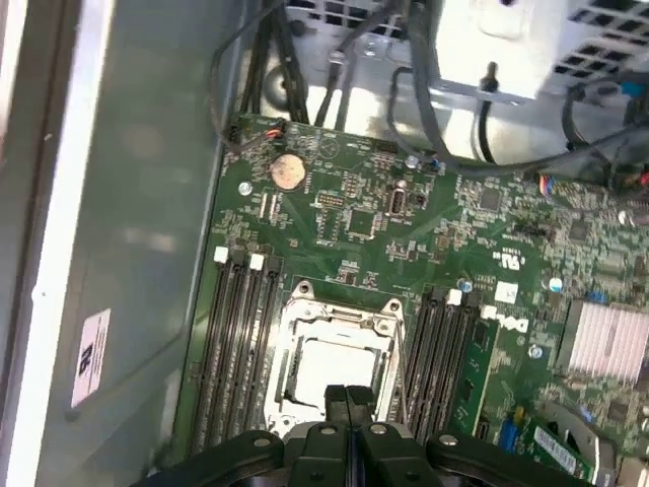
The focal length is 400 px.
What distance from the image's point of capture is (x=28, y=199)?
9.3 cm

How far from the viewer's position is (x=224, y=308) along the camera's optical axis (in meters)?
0.248

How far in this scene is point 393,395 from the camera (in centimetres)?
25.2

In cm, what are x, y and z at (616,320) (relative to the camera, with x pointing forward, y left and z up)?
(24.0, -17.7, -4.3)

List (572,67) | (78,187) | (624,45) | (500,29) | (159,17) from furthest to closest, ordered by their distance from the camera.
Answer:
(572,67), (624,45), (500,29), (159,17), (78,187)

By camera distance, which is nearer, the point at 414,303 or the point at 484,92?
the point at 484,92

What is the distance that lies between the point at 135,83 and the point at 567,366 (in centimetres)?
27.0

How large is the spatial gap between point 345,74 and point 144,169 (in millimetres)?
156

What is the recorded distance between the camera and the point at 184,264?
218 millimetres

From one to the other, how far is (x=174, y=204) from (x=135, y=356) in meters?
0.071

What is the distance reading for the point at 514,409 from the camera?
0.836 ft

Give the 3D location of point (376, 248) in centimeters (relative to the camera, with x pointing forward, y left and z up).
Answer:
(24.7, -3.3, 0.1)

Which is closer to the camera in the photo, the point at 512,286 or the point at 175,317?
the point at 175,317

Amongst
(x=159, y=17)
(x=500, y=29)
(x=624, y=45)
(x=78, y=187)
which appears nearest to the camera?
(x=78, y=187)

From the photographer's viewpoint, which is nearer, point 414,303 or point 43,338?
point 43,338

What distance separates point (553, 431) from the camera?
0.216 meters

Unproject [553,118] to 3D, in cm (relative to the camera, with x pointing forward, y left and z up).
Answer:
(25.7, -14.9, 8.5)

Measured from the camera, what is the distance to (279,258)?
0.239 metres

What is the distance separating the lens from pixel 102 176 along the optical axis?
12.2 centimetres

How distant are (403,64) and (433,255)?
0.123 m

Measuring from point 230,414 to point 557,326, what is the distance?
0.213 meters

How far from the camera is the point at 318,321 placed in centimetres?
24.3

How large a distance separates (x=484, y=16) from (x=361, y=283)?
5.93 inches
